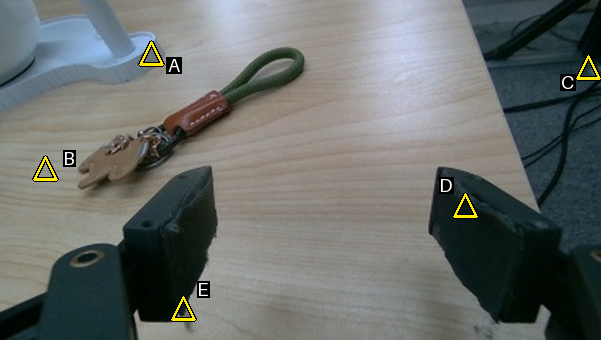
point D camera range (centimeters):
8.0
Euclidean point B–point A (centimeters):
12.2
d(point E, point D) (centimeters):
7.2
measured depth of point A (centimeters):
26.5
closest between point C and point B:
point B
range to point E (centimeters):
7.2
